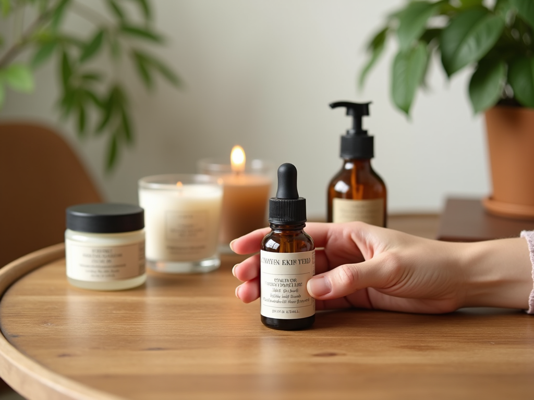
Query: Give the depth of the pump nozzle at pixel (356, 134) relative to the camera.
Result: roughly 69.5 centimetres
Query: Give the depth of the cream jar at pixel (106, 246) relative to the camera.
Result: roughly 66.3 centimetres
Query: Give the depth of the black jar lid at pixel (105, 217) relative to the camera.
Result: roughly 66.0 centimetres
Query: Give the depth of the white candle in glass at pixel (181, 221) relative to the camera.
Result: roughly 73.1 centimetres
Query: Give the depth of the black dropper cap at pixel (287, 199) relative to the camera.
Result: roughly 57.7 centimetres
